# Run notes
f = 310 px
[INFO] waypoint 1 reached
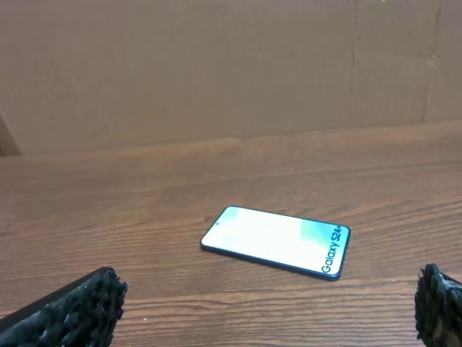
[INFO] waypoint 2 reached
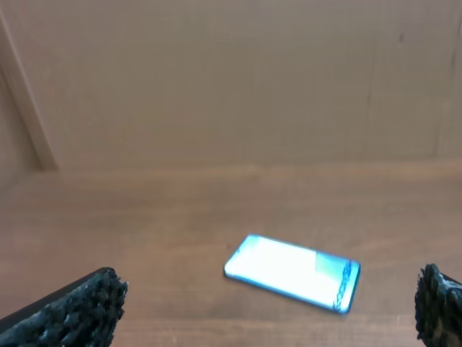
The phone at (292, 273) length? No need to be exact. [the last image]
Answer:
About 157 millimeters.
